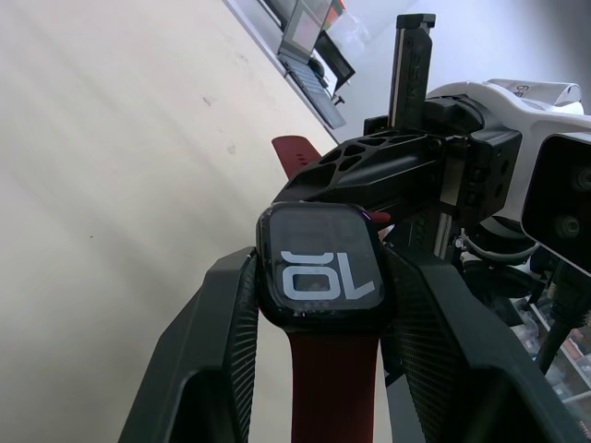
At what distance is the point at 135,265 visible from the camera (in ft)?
0.549

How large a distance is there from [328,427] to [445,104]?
11.9 centimetres

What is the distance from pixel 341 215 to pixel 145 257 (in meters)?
0.113

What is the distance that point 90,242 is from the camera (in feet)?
0.509

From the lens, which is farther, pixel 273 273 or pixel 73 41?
pixel 73 41

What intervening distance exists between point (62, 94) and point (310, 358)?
18.9cm

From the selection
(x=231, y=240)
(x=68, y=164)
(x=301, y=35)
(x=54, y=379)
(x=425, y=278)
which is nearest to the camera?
(x=425, y=278)

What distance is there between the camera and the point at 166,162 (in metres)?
0.227

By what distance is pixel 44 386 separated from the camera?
11.5 cm

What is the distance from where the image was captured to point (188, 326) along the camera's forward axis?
2.57 inches

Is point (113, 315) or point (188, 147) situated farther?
point (188, 147)

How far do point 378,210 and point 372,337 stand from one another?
0.044 m

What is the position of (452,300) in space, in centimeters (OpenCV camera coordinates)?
(2.9, 1.5, 6.8)

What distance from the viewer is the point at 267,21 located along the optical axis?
39.19 inches

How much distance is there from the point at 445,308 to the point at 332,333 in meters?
0.028

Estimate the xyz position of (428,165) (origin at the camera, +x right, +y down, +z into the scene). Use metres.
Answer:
(0.046, -0.019, 0.125)

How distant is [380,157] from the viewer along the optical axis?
0.383 feet

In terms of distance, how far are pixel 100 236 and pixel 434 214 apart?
144mm

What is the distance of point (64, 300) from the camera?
0.134m

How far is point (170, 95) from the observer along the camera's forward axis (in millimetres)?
273

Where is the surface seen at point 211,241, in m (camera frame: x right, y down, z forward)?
(-0.051, 0.012, 0.223)

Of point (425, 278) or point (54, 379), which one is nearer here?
point (425, 278)

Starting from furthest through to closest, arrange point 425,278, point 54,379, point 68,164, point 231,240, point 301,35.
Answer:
point 301,35, point 231,240, point 68,164, point 54,379, point 425,278
